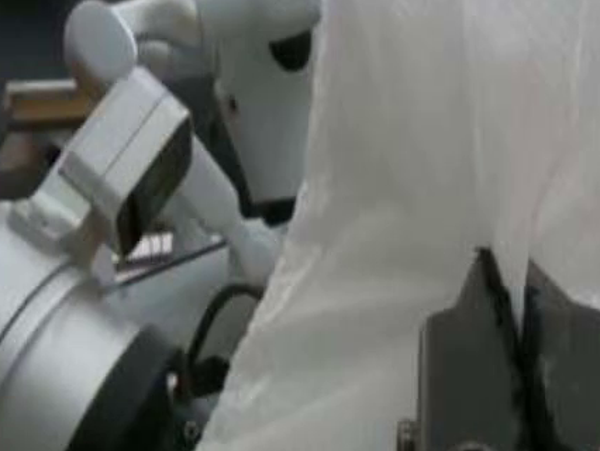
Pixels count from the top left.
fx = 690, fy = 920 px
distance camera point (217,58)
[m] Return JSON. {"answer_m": 1.305}
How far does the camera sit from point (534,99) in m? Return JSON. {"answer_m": 0.139}
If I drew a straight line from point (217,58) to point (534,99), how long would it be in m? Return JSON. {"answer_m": 1.197}
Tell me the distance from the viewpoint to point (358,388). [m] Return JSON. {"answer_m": 0.145}
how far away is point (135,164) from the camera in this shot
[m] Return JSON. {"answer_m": 0.256}
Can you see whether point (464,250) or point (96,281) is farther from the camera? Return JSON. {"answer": "point (96,281)"}
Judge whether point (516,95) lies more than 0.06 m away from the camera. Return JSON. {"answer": true}
